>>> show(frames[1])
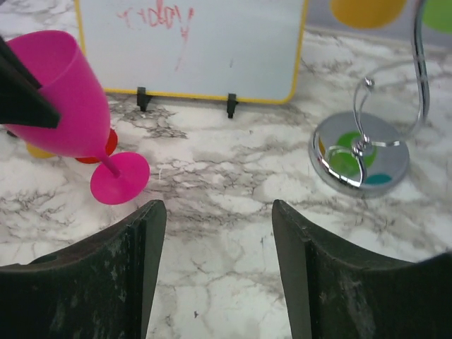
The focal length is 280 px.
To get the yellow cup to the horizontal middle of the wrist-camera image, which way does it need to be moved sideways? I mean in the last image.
left
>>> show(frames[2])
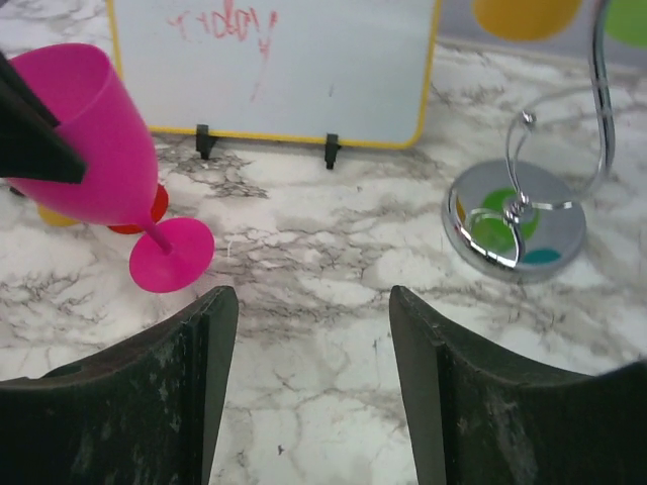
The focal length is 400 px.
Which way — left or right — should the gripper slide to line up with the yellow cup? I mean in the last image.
right
